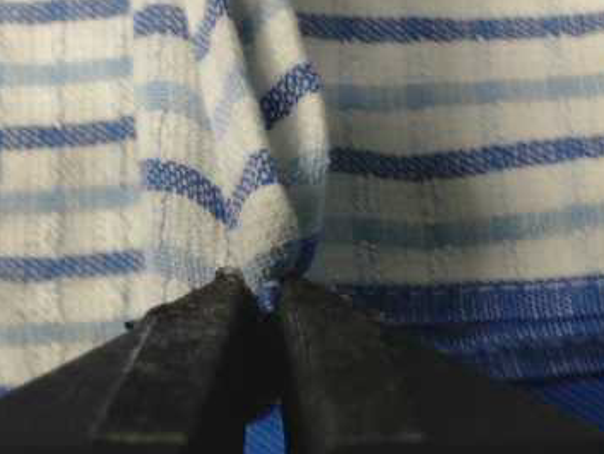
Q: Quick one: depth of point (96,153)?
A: ~19.5 centimeters.
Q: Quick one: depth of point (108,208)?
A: ~19.3 centimeters.
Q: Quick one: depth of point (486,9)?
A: ~19.6 centimeters.
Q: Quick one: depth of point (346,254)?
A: ~18.9 centimeters.
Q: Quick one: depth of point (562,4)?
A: ~19.7 centimeters.
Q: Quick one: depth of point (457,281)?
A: ~19.0 centimeters.
